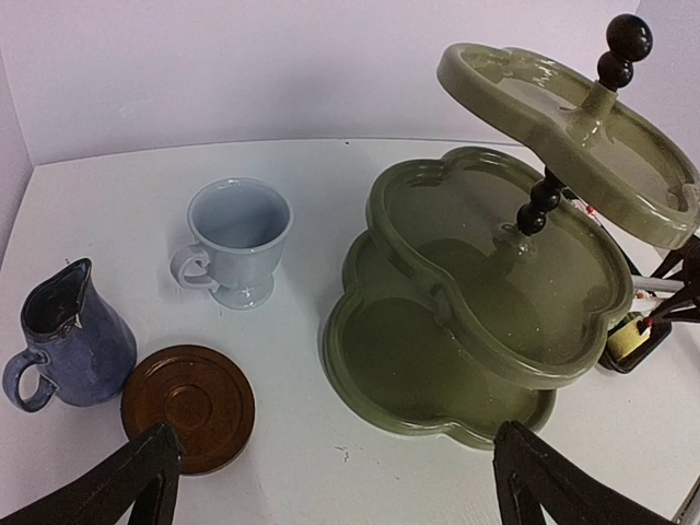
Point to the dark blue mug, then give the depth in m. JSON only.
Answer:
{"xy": [71, 339], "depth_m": 0.207}

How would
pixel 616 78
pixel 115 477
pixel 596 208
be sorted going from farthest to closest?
pixel 616 78, pixel 596 208, pixel 115 477

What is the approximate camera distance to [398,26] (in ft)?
1.542

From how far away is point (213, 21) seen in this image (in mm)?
385

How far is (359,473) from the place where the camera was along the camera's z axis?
0.861 ft

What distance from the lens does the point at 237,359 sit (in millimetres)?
308

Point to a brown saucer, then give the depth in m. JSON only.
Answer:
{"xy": [188, 405], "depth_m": 0.264}

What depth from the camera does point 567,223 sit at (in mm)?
303

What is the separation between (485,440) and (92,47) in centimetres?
61.2

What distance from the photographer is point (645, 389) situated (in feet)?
1.195

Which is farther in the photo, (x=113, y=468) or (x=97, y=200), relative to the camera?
(x=97, y=200)

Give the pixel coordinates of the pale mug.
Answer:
[235, 241]

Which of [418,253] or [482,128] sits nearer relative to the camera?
[418,253]

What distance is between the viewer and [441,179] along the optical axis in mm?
316

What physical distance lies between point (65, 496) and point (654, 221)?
0.706 ft

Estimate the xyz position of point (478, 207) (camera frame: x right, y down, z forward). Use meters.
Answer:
(0.118, -0.042, 0.299)

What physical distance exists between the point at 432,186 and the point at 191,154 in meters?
0.343

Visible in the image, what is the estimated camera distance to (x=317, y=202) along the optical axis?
0.462m

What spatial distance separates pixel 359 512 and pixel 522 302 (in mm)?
199

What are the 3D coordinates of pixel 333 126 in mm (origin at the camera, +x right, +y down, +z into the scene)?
(-11, -209, 575)
